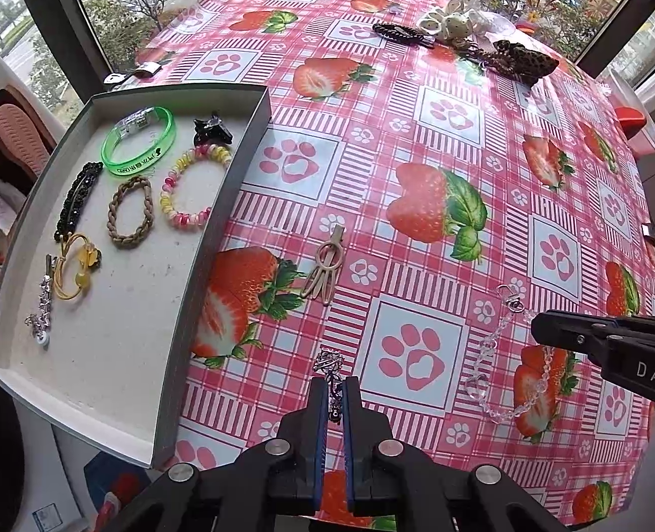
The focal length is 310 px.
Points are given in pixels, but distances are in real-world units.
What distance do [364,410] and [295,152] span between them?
0.215 metres

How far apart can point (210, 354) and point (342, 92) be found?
0.267m

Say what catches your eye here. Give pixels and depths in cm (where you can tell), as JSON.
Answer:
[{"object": "red checked strawberry-and-paw tablecloth", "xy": [434, 128], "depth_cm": 27.4}, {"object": "dark braided bracelet", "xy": [401, 35]}, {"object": "black beaded barrette", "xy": [78, 199], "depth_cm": 21.3}, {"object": "grey tray", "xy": [212, 244], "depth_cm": 20.0}, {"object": "beige hair clip", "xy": [325, 269], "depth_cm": 21.3}, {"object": "leopard-print bow", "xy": [527, 60]}]

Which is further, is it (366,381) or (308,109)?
(308,109)

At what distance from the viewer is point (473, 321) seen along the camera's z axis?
21.4 centimetres

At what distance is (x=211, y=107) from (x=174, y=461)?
294 mm

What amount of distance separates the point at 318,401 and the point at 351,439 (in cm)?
2.2

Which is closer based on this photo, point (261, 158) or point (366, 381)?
point (366, 381)

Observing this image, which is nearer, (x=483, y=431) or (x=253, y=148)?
(x=483, y=431)

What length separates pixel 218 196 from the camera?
0.192 meters

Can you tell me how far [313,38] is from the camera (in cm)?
31.4

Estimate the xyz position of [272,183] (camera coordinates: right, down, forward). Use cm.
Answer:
(-4.3, -6.6, 23.8)

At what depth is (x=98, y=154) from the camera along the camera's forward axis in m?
0.242

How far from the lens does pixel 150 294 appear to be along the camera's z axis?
0.200 meters

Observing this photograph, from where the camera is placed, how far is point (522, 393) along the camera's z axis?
0.645ft

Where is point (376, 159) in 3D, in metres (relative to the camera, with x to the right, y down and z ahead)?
(0.041, -0.092, 0.254)

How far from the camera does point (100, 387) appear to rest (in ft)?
0.574

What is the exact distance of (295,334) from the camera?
204 mm
